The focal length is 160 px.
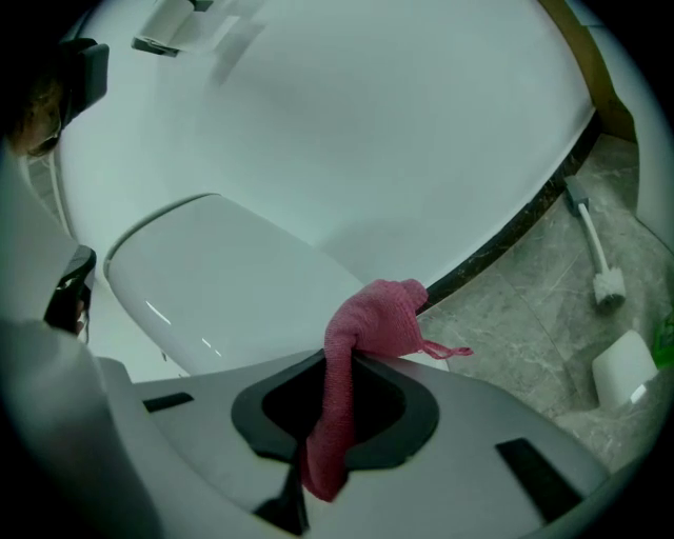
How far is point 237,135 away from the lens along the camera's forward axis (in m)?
0.229

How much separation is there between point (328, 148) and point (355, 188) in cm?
9.3

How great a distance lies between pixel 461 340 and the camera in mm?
354

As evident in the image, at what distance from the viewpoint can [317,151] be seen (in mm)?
255

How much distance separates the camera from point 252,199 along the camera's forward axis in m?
0.314

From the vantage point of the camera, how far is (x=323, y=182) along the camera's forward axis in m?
0.291

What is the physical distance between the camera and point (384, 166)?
26.6cm

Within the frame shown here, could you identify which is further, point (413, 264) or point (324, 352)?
point (413, 264)

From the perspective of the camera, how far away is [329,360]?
0.092 meters

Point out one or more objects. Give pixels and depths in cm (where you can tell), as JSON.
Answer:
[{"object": "pink cloth", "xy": [369, 326], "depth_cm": 10.5}, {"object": "toilet brush", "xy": [609, 285]}]

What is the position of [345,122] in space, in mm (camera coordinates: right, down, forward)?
(14, -261, 222)

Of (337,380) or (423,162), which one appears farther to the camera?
(423,162)

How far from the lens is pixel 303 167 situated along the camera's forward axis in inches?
10.80

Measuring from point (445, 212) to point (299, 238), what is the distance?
34.3cm

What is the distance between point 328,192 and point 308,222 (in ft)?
0.267

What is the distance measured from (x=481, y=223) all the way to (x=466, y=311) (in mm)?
249

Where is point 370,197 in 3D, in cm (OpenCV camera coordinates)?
(6.6, -14.9, 30.5)

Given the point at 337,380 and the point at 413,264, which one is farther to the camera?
the point at 413,264
